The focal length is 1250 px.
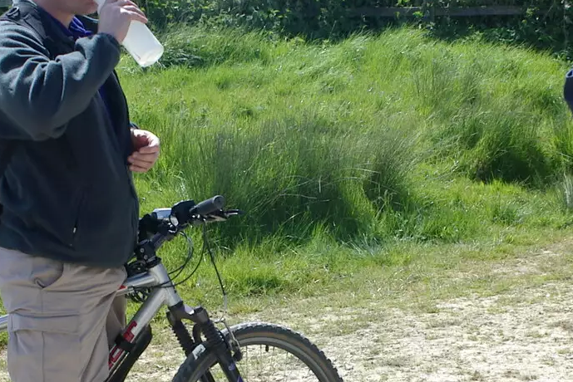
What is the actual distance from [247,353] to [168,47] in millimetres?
12350

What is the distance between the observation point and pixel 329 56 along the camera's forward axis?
15690 millimetres

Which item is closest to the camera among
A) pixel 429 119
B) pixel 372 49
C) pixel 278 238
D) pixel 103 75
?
pixel 103 75

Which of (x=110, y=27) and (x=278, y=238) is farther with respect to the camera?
(x=278, y=238)

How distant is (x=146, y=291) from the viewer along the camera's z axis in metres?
4.10

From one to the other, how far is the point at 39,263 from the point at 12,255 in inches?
3.6

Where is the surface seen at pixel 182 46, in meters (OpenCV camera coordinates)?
(-1.35, -1.88, 16.28)

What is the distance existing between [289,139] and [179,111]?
2753 mm

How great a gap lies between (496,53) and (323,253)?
7576 mm

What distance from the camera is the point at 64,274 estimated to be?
3.73m

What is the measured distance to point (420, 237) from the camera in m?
9.42

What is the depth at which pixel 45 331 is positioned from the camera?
147 inches

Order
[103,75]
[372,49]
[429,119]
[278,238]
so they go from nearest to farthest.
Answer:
[103,75]
[278,238]
[429,119]
[372,49]

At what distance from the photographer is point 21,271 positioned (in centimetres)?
371

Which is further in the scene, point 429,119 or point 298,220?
point 429,119

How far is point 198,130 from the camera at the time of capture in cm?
1041

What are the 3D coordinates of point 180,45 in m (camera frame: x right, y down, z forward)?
(-1.37, -1.89, 16.29)

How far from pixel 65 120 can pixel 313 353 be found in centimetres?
133

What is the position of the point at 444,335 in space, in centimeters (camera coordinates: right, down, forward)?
(85, 78, 668)

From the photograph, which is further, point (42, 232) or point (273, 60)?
point (273, 60)

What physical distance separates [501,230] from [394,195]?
0.90 m

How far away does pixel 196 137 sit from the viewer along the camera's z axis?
1012cm

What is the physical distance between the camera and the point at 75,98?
134 inches
